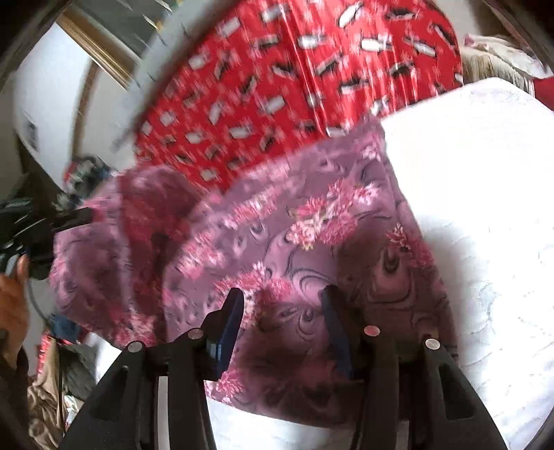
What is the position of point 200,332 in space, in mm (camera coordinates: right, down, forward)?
(-33, 39, 77)

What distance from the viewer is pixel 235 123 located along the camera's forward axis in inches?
13.97

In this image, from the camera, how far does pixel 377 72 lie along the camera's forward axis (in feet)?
0.75

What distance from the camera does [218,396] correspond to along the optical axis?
0.368ft

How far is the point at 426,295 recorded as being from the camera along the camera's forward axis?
0.08m

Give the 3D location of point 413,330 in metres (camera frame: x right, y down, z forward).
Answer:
(0.061, 0.043, 0.077)

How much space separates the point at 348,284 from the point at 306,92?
31.0cm

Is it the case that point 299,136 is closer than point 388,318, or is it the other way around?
point 388,318

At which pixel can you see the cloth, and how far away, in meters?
(312, 222), 0.151 meters

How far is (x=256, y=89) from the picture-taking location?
0.971 feet

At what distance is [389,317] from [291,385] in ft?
0.20

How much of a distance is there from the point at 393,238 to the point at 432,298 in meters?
0.04

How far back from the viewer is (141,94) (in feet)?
0.97

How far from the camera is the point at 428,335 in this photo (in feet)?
0.24

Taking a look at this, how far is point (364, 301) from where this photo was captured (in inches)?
3.94

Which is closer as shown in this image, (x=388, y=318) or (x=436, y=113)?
(x=388, y=318)

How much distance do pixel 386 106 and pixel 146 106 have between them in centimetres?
47.5

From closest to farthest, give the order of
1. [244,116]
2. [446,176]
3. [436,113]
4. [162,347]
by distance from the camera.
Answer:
[162,347]
[446,176]
[436,113]
[244,116]
